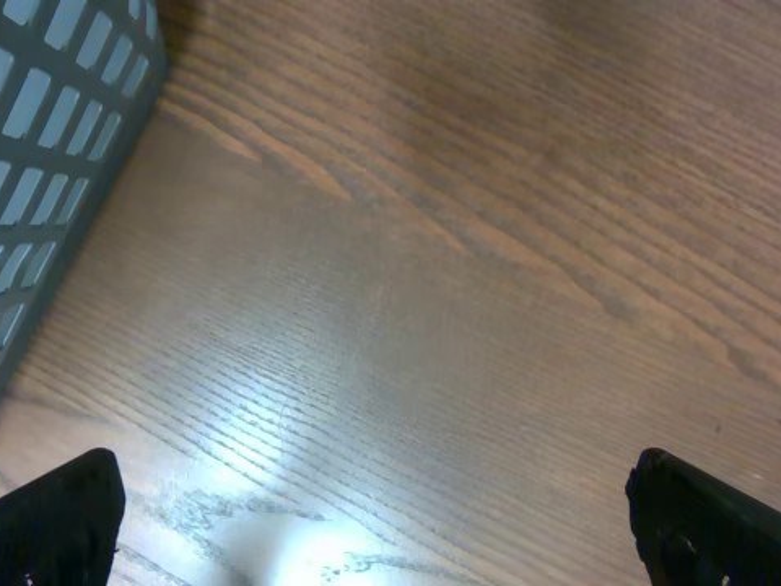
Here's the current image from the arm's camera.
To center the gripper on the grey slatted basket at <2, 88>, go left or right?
left
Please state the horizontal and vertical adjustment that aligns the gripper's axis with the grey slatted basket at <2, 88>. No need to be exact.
left by 0.12 metres; up by 0.06 metres
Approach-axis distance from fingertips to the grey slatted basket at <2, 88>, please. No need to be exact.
about 0.12 metres
